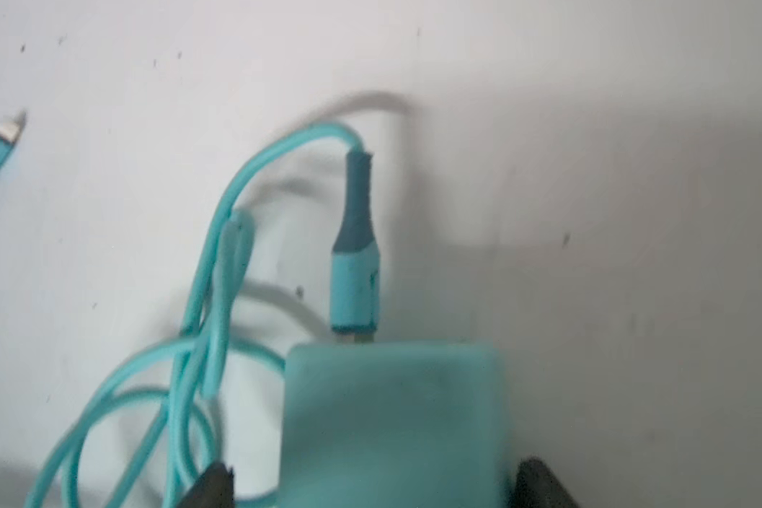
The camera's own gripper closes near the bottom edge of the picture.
How much space is there between your fingertips and the charger block?
Answer:
Distance from the claw tips to the charger block is estimated at 1.5 centimeters.
